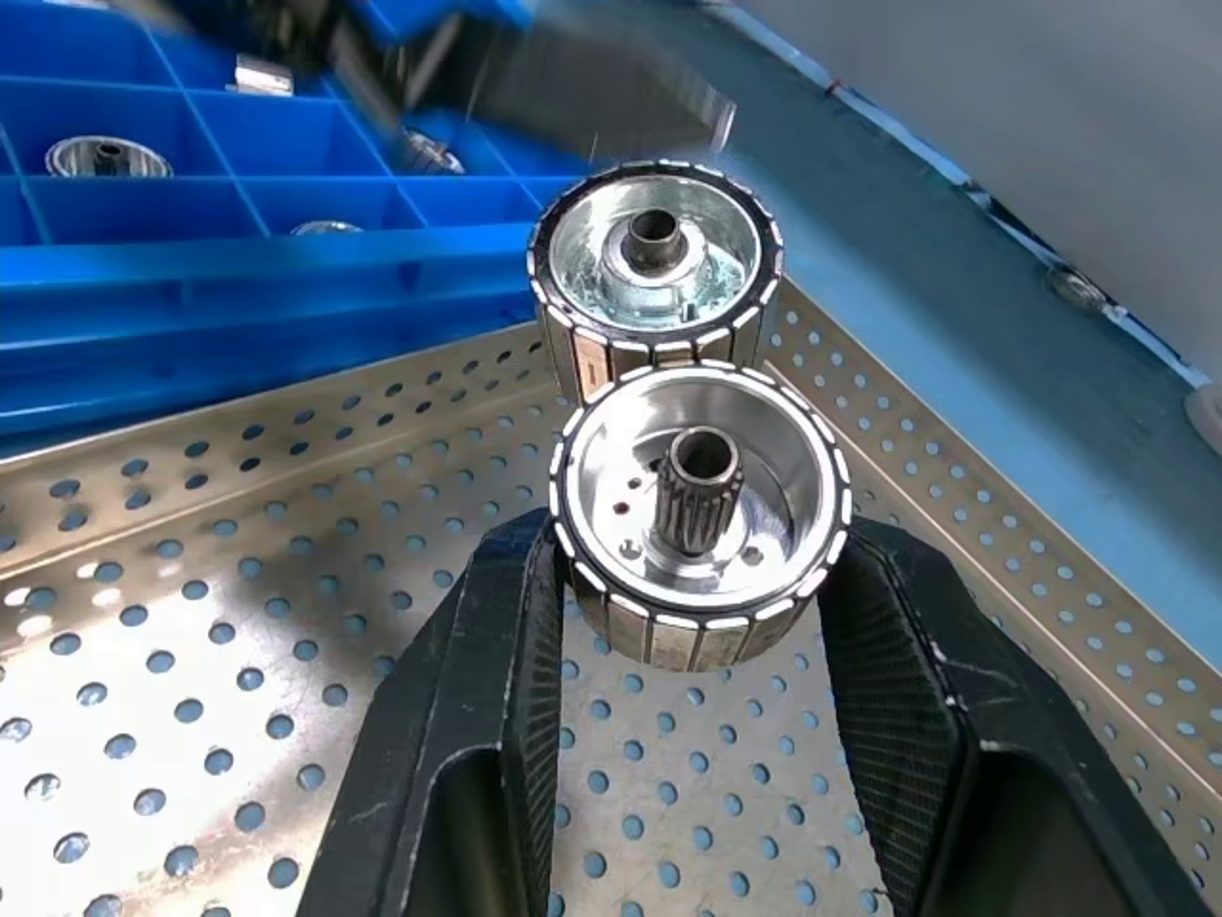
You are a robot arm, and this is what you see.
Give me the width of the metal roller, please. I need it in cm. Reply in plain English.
That'd be about 3.4 cm.
